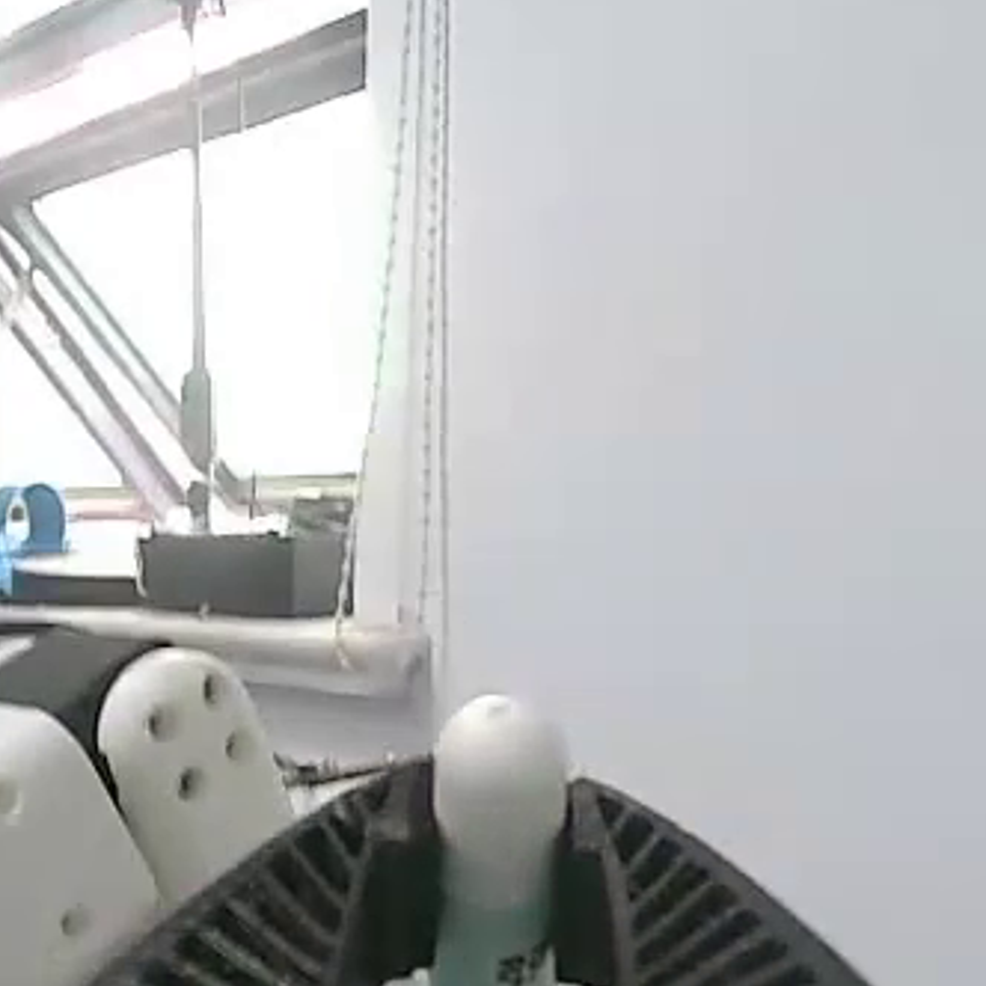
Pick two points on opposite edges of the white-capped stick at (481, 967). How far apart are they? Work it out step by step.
Actual size ≈ 1.2 cm
Opposite edges: (433, 966), (555, 970)
Size in pixels = √((555 - 433)² + (970 - 966)²) = 122 px
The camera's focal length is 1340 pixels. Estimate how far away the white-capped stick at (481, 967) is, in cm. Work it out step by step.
Depth = focal length × actual size / size in pixels = 1340 × 1.2 / 122 = 13.2 cm
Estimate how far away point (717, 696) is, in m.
0.579
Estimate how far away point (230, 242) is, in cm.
95.5
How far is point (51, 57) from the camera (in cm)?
110.0
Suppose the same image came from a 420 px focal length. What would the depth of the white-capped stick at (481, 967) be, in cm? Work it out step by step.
Depth = focal length × actual size / size in pixels = 420 × 1.2 / 122 = 4.1 cm
